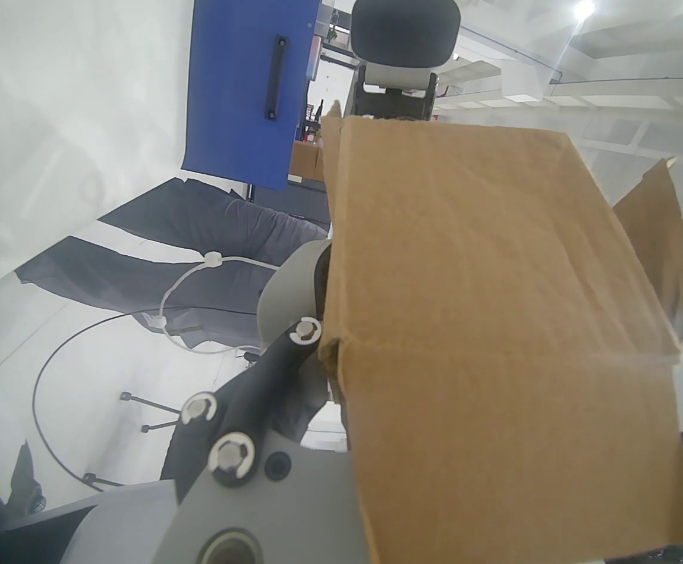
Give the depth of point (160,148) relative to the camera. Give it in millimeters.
Maybe 392 millimetres.

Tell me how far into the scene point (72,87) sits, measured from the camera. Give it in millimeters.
Point (72,87) sits about 213 millimetres away.

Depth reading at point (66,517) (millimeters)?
Depth: 365 millimetres.

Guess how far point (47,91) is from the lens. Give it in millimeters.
It's about 191 millimetres away.

